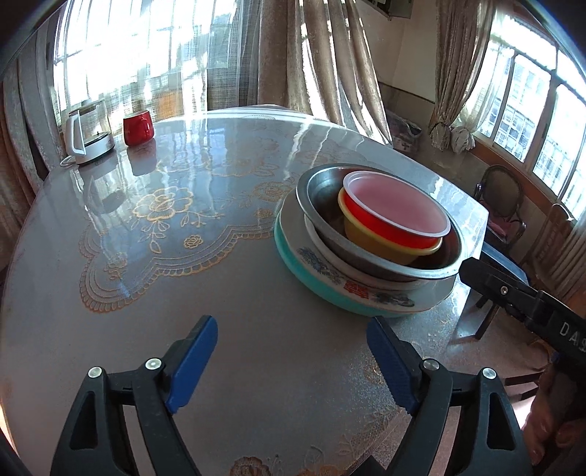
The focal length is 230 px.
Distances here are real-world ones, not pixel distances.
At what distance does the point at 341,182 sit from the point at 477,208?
42.9cm

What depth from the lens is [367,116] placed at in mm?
1196

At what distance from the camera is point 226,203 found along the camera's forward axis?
0.906 feet

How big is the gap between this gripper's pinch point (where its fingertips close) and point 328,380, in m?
0.063

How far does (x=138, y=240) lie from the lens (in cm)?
21.5

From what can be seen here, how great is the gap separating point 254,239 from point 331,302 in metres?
0.108

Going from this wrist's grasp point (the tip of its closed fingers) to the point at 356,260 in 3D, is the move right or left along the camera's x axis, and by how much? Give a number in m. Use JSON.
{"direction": "right", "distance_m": 0.048}

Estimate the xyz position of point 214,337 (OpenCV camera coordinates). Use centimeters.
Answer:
(-3.9, 4.2, 10.4)

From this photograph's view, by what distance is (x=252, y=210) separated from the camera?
27.1 centimetres

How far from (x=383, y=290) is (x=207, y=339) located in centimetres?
13.3

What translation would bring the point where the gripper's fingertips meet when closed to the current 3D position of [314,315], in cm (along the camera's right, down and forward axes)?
(1.9, 1.6, 5.1)

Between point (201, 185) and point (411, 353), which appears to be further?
point (201, 185)

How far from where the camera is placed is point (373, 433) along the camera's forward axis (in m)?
0.115

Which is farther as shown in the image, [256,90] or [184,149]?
[256,90]

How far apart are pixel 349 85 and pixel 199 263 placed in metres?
1.321

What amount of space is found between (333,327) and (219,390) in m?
0.102

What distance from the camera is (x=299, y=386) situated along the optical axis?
0.455ft

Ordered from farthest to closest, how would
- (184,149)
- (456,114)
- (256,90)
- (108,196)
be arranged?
(456,114) > (256,90) > (184,149) > (108,196)

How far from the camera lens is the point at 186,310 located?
16.8cm

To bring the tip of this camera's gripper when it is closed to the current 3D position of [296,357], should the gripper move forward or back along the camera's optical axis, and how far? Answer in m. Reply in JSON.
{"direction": "forward", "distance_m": 0.024}

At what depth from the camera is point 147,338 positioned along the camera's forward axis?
0.144m

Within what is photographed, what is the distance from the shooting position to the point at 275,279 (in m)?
0.202

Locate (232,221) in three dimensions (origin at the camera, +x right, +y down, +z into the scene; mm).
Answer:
(-68, -39, 252)

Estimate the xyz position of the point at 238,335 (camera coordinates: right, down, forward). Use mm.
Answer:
(-40, 62, 161)

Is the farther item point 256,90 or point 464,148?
point 464,148

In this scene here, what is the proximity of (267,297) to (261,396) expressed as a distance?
0.083 metres

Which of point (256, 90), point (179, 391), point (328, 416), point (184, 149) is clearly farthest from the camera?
point (256, 90)
